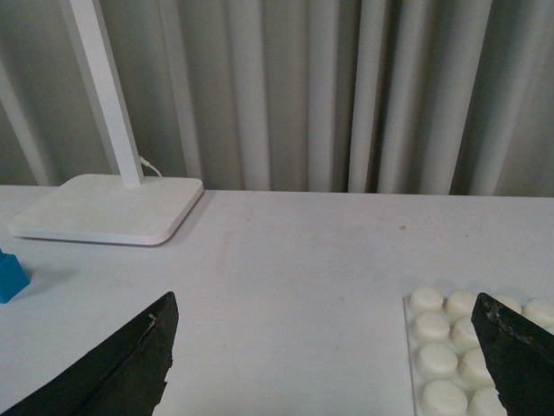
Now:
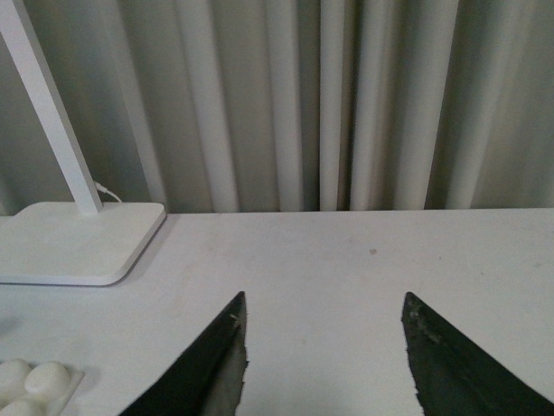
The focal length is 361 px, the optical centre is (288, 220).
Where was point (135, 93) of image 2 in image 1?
[182, 73]
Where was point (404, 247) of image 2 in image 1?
[431, 225]
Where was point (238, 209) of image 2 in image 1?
[270, 188]
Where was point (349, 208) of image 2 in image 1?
[377, 190]
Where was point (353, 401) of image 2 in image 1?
[391, 347]
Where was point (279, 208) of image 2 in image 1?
[309, 188]
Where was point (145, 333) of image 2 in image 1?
[192, 286]
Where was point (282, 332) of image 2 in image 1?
[320, 290]
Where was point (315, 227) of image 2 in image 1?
[346, 206]
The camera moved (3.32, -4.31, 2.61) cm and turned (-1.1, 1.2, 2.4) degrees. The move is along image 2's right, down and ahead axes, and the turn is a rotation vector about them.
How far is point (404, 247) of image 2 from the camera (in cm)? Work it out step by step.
In image 1: (431, 225)
Lens distortion: small
With the camera's turn undone = (431, 225) rotated by (1.1, -1.2, -2.4) degrees = (422, 212)
Disparity in y = 212 - 247 = -35 px
Pixels from centre = 212 - 220 = -8 px
Depth = (focal length · move down - pixels from centre · move ahead) / disparity = (361 · (-4.31) - (-8) · 2.61) / (-35) = (-1555.91 - (-20.88)) / (-35) = -1535.03 / (-35) = 43.9 cm
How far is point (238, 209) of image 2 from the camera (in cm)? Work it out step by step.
In image 1: (270, 188)
Lens distortion: small
With the camera's turn undone = (270, 188) rotated by (1.1, -1.2, -2.4) degrees = (261, 182)
Disparity in y = 182 - 209 = -27 px
Pixels from centre = 182 - 220 = -38 px
Depth = (focal length · move down - pixels from centre · move ahead) / disparity = (361 · (-4.31) - (-38) · 2.61) / (-27) = (-1555.91 - (-99.18)) / (-27) = -1456.73 / (-27) = 54.0 cm
